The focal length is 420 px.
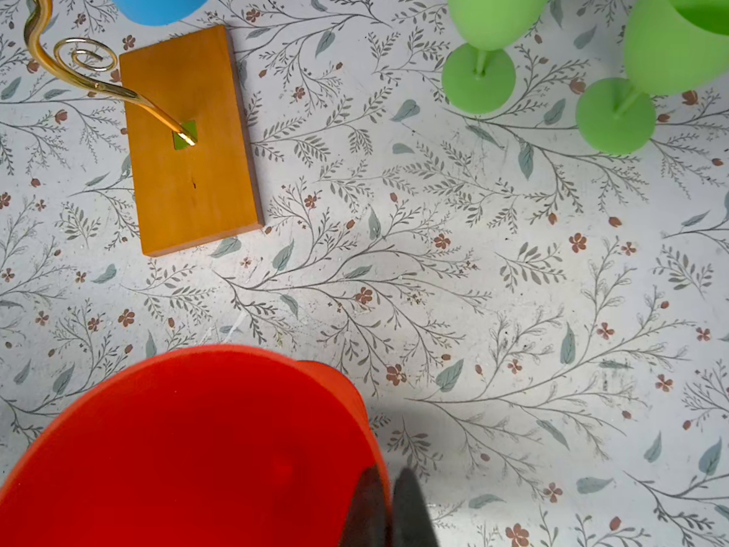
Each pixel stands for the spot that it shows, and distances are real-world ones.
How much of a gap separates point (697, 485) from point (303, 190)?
0.438 meters

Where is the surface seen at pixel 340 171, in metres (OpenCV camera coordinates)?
(-0.024, -0.100, 0.431)

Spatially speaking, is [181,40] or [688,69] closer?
[688,69]

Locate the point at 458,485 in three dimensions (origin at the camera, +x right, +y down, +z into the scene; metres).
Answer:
(0.086, 0.177, 0.377)

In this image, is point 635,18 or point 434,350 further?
point 434,350

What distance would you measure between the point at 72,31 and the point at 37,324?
31.7 centimetres

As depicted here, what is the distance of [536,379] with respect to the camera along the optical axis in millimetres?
377

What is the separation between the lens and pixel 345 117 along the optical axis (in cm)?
43.7

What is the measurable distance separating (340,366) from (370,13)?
35.1cm

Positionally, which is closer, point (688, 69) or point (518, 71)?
point (688, 69)

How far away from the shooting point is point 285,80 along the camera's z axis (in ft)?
1.489

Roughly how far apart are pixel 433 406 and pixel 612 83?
1.133 feet

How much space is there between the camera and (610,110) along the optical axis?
1.283 ft

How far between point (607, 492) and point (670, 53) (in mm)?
328

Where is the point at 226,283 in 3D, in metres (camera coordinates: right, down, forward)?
(-0.139, 0.008, 0.437)

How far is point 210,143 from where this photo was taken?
0.434m

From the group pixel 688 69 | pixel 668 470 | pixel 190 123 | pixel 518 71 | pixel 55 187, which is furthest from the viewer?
pixel 55 187

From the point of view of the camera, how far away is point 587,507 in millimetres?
357

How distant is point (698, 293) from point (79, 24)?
0.717m

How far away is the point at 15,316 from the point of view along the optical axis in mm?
470

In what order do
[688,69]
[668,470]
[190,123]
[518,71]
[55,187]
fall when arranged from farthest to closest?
[55,187] > [190,123] > [518,71] > [668,470] > [688,69]

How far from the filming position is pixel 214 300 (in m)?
0.437

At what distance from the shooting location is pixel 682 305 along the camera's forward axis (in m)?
0.362
